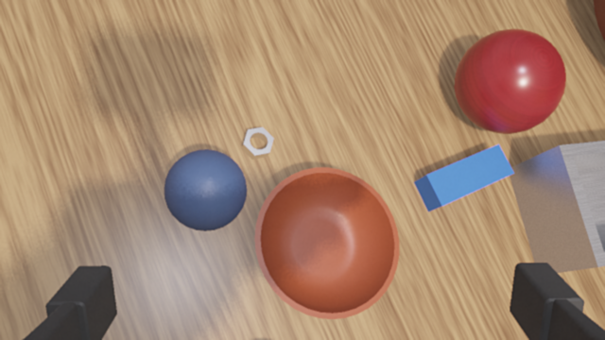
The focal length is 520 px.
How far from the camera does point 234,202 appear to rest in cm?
26.1

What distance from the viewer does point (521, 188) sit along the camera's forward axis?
13.61 inches

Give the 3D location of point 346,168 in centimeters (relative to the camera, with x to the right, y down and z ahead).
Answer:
(2.7, -0.1, 32.3)

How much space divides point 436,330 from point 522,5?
0.856 ft

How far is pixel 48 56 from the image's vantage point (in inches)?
11.51

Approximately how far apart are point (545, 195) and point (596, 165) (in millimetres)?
70

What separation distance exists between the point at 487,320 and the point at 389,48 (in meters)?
0.188

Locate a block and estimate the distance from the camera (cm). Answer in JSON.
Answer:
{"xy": [463, 178], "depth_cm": 32.5}

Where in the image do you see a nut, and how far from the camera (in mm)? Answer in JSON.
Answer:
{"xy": [263, 137], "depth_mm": 309}

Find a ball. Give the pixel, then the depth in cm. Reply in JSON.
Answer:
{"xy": [205, 190], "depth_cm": 25.2}

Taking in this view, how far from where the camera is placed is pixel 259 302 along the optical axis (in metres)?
0.285

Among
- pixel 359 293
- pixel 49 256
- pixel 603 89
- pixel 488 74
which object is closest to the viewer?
pixel 49 256

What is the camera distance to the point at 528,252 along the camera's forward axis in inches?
13.47

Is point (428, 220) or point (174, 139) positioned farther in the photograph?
point (428, 220)

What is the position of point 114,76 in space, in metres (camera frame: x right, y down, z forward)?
(-0.108, -0.054, 0.299)

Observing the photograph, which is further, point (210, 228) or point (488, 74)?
point (488, 74)

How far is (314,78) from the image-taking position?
335mm

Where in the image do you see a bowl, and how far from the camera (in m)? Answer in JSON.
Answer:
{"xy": [327, 243], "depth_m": 0.301}

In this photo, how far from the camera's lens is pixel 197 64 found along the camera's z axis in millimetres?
316

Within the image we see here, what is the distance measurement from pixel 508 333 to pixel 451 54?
19.2 centimetres

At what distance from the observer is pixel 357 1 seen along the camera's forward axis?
36.3 cm
